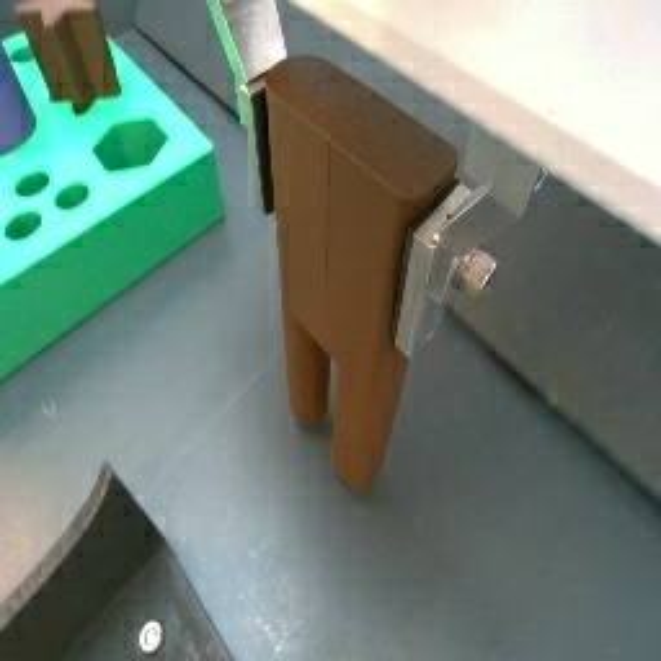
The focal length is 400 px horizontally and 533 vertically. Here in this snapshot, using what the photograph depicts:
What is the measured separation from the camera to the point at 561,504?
0.228 meters

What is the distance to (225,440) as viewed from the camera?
0.242 meters

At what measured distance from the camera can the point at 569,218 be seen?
24.1 cm

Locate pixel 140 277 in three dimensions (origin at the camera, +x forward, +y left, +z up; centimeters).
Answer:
(29.9, 13.6, 3.0)

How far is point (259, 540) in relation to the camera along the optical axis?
0.216 meters

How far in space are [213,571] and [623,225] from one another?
0.880 feet

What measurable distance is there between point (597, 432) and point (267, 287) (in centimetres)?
22.3

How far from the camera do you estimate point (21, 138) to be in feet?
0.944

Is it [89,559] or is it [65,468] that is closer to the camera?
[89,559]

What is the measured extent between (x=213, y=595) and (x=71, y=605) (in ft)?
0.206

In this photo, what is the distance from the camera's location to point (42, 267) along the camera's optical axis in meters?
0.243

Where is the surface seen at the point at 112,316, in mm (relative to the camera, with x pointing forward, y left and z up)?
(283, 148, 8)

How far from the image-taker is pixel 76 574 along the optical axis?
16.4 centimetres

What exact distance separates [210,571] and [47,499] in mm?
100

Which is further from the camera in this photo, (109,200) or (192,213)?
(192,213)

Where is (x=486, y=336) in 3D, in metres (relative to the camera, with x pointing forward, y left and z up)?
(0.268, -0.109, -0.003)

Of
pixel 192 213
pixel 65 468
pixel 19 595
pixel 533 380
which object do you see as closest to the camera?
pixel 19 595

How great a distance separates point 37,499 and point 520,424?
286 mm

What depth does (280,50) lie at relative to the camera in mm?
132

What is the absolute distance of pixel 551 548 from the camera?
217 millimetres

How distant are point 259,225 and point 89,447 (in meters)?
0.171

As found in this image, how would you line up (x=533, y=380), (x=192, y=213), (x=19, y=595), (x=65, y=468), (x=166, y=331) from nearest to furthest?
(x=19, y=595) → (x=65, y=468) → (x=533, y=380) → (x=166, y=331) → (x=192, y=213)

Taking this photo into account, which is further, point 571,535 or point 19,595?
point 571,535
